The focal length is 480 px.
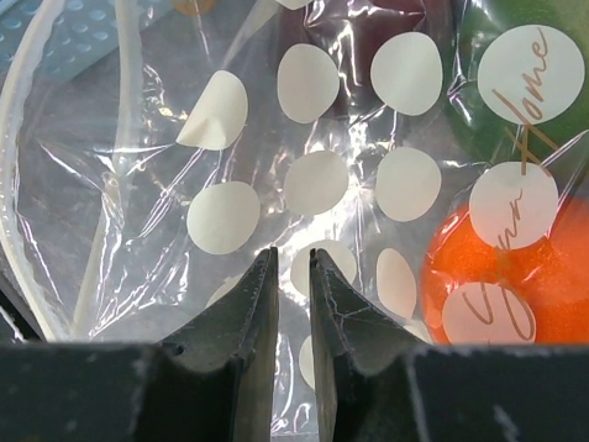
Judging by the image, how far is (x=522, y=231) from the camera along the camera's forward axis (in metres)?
0.147

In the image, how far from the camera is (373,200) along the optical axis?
196mm

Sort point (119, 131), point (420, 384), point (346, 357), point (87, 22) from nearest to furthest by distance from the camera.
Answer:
point (420, 384)
point (346, 357)
point (87, 22)
point (119, 131)

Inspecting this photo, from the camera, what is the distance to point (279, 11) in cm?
17.1

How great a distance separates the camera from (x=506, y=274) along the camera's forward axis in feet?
0.498

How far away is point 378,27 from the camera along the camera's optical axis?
0.540 ft

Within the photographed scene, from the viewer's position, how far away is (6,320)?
1.164ft

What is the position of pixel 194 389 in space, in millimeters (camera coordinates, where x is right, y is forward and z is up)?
(-9, 45, -15)

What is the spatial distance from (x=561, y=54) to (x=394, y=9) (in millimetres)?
55

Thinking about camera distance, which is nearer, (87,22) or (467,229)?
(467,229)

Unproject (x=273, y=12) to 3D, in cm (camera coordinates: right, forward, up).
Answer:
(-0.8, 17.3, 7.6)

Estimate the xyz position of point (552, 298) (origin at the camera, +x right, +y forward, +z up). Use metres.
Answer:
(0.079, 0.146, -0.023)

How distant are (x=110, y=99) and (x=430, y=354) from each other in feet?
1.043

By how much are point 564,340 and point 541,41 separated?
0.090 meters

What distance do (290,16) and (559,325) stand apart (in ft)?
0.446

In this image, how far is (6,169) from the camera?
0.602 ft

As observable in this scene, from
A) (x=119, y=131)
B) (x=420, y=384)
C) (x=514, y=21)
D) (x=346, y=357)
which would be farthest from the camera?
(x=119, y=131)

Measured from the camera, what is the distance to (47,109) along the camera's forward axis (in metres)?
0.337

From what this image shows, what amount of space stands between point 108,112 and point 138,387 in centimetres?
31.0

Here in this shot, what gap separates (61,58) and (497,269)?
0.908 feet

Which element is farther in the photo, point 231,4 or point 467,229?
point 231,4

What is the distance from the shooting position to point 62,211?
33.0cm

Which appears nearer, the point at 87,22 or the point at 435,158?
the point at 435,158
